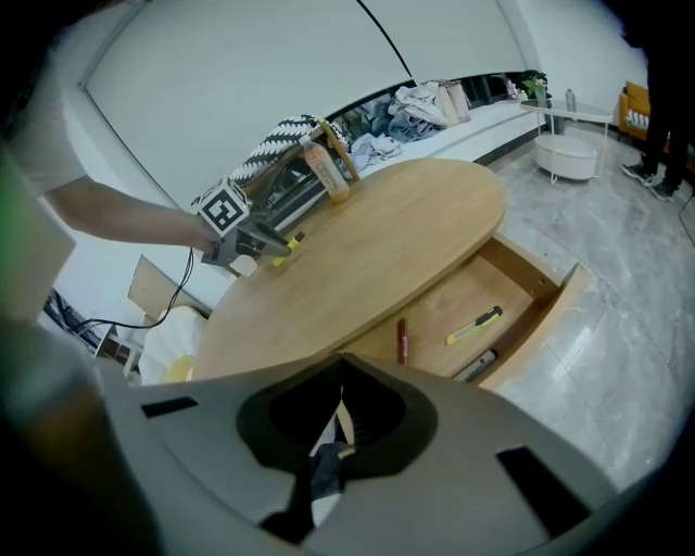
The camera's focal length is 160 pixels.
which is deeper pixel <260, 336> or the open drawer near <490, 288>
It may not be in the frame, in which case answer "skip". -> pixel <260, 336>
